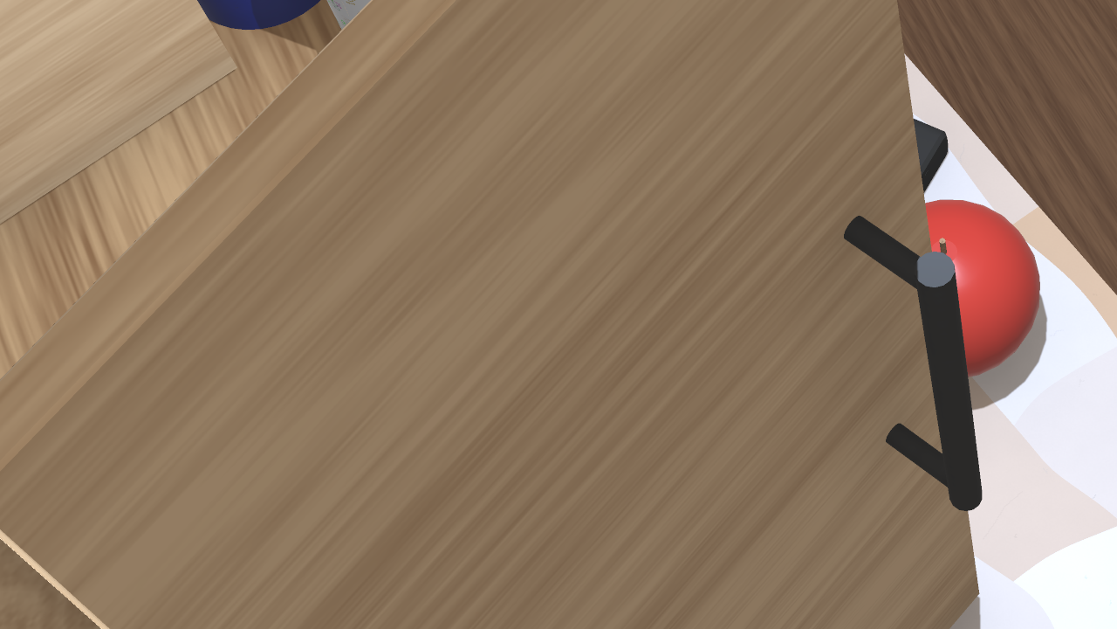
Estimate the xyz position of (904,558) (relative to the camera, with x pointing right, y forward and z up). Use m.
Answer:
(0.128, 0.929, -0.091)

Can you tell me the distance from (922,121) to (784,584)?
36.7cm

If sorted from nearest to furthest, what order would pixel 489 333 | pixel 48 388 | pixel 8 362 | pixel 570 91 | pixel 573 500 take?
pixel 48 388 < pixel 570 91 < pixel 489 333 < pixel 573 500 < pixel 8 362

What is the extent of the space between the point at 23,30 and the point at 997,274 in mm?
446

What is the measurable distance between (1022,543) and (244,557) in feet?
1.87

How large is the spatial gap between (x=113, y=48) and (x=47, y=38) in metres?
0.04

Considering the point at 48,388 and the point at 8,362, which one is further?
the point at 8,362

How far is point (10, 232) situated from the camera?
3.999ft

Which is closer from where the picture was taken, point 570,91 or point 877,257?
point 570,91

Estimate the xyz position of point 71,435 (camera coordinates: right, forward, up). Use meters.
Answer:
(-0.091, 0.468, -0.023)

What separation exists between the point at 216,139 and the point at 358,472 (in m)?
0.68

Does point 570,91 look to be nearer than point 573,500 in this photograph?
Yes

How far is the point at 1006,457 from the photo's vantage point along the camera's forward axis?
3.506 ft

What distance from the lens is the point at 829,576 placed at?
2.861ft

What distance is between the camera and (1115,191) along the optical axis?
2058 mm

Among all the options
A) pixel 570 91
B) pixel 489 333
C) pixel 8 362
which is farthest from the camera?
pixel 8 362

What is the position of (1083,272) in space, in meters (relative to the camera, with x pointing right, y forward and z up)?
(0.230, 1.099, 0.019)

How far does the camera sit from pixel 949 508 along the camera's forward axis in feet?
3.07

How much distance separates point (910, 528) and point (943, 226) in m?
0.18

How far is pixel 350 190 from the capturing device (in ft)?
1.61

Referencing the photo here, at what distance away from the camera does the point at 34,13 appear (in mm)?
1121

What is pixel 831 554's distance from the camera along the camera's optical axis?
2.819 ft

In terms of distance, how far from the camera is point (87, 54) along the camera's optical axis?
116.1 centimetres
